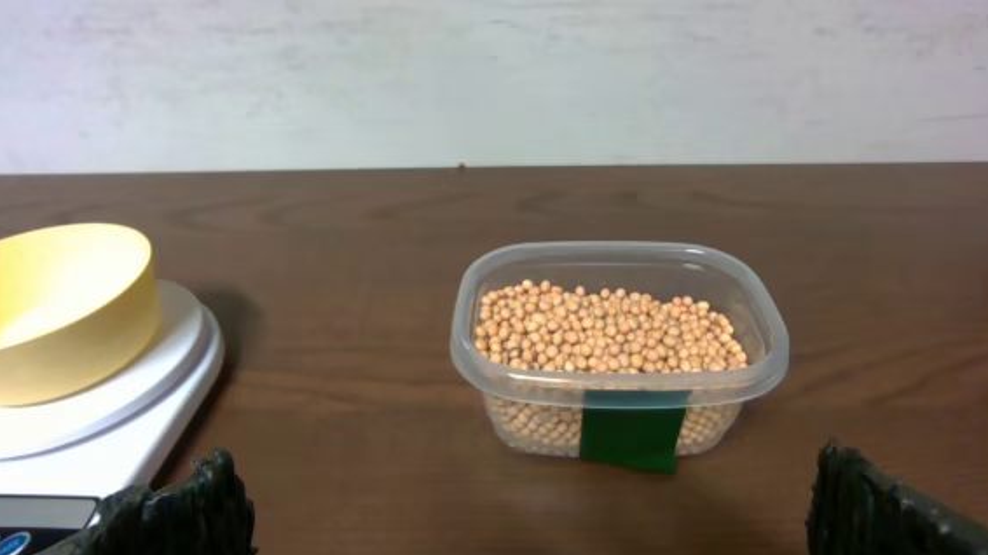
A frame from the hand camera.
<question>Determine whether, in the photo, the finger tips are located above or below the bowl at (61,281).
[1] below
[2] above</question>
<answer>1</answer>
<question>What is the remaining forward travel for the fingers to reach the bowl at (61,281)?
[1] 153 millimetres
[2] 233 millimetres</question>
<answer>2</answer>
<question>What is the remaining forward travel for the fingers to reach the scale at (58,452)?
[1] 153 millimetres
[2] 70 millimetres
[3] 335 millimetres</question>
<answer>1</answer>
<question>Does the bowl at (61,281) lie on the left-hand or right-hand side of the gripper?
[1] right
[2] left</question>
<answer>2</answer>
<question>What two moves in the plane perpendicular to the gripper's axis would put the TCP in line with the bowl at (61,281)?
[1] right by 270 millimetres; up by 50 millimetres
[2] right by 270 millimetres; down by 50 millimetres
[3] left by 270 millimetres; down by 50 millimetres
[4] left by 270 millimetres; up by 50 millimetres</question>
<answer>3</answer>
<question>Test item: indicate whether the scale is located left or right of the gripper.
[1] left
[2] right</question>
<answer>1</answer>
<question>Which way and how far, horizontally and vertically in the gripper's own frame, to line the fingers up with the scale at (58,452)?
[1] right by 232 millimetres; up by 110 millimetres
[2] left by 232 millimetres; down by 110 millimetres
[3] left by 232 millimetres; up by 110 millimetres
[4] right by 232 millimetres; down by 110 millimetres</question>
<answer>2</answer>
